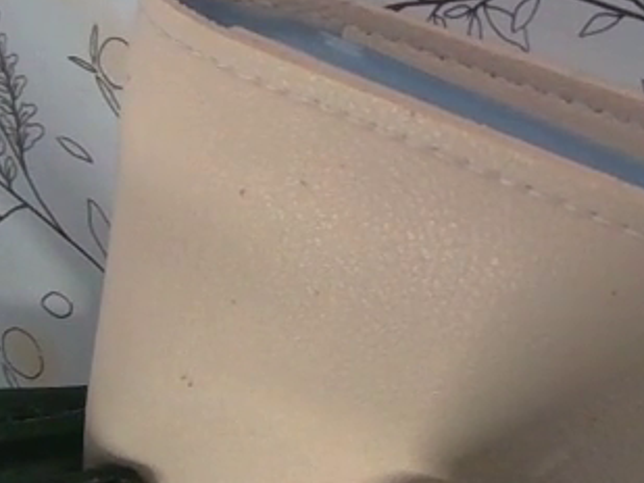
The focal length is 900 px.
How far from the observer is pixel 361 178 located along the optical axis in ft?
0.277

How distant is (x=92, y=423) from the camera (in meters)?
0.121

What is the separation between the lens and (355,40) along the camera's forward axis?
3.82 inches

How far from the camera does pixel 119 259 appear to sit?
10.7 cm

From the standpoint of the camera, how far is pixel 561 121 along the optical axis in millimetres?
89

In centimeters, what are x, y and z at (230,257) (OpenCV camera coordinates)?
(-0.9, 0.2, 9.6)

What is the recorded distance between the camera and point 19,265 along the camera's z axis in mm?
148

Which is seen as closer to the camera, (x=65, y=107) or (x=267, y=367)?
(x=267, y=367)

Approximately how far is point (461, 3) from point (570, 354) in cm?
4.0

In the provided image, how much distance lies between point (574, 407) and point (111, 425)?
0.062 m

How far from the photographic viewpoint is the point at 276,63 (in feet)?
0.277

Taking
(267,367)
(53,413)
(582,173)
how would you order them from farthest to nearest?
1. (53,413)
2. (267,367)
3. (582,173)

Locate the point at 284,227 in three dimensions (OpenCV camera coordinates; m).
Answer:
(-0.003, -0.001, 0.091)

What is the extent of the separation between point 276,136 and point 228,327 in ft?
0.078

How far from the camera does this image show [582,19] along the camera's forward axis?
90 millimetres

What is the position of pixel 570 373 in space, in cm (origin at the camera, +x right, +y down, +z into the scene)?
(2.3, 1.2, 8.2)

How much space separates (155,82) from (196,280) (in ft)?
0.069

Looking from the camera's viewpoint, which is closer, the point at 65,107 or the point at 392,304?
the point at 392,304

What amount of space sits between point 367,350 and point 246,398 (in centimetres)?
1.9

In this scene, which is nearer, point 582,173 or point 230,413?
point 582,173

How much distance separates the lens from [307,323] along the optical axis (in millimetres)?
94

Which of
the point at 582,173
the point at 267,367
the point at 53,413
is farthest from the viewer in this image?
the point at 53,413
